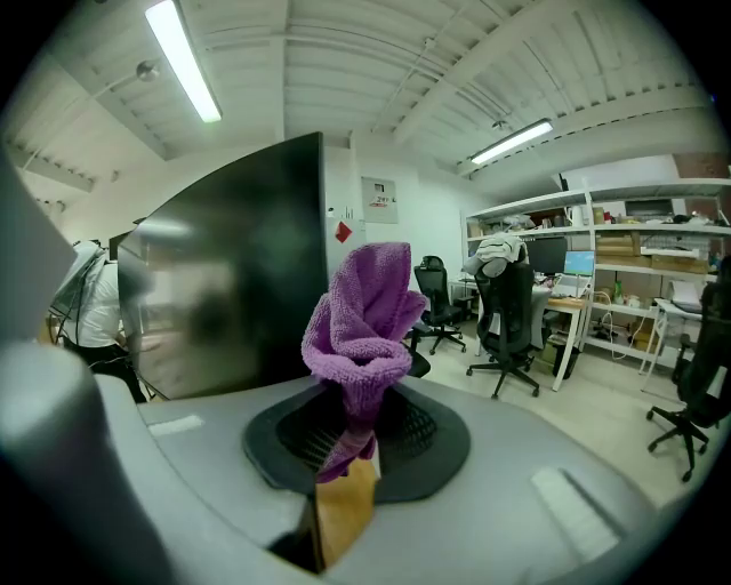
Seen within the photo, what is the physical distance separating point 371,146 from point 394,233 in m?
1.132

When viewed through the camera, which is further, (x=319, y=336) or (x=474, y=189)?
(x=474, y=189)

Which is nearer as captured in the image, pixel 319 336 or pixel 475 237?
pixel 319 336

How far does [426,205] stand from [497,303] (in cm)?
178.0

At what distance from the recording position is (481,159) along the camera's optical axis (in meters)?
1.586

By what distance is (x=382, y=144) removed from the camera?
1772mm

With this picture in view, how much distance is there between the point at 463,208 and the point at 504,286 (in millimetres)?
2207

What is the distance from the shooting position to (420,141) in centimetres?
186.7

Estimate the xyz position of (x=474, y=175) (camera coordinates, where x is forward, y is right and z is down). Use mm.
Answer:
(2493, 2014, -2095)

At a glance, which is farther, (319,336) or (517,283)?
(517,283)

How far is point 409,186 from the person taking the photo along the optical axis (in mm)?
1964

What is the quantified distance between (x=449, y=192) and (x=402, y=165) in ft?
3.322

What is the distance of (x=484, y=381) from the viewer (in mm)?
1147

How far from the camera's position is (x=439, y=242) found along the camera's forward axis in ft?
7.721

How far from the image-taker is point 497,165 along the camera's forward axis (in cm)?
202.4

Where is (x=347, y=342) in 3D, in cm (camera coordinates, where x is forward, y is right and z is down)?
(8.9, -0.9, 2.8)

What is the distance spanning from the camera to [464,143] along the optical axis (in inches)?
71.03

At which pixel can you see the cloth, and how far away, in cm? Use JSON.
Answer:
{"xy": [362, 326], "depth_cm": 9.5}
